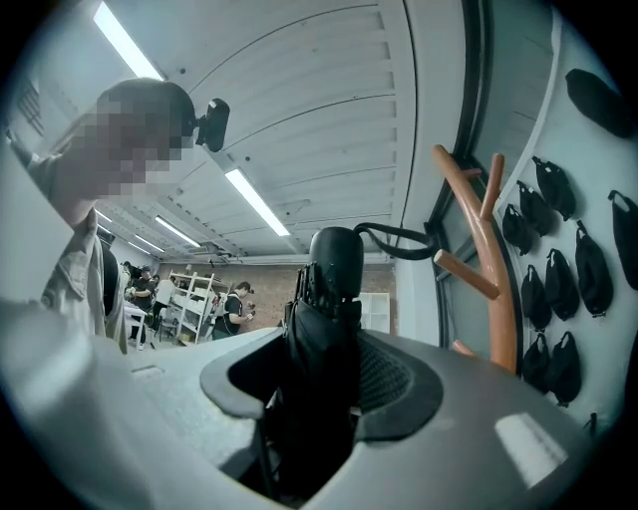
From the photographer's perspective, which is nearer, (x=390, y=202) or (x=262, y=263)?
(x=390, y=202)

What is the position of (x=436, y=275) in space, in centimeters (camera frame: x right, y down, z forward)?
(126.3, 21.1, 137.7)

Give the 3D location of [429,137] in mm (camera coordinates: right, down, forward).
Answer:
(834, -890, 812)

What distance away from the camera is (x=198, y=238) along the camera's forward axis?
334.3 centimetres

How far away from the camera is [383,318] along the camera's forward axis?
218.0 cm

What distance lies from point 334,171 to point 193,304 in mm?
4359

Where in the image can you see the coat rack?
(490, 270)

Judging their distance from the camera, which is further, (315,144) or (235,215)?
(235,215)

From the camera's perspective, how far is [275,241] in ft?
10.807

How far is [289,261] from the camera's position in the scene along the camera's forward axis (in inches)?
125.68

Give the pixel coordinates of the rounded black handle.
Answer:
[335, 262]

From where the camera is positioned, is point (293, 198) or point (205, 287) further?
point (205, 287)

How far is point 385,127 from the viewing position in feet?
3.417

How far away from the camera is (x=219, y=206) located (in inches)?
91.59

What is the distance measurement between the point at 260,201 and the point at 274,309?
7.623 ft

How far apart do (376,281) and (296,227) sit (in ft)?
5.839

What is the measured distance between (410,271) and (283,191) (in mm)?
1892

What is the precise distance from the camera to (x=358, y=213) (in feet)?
7.124

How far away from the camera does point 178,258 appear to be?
4.420 m
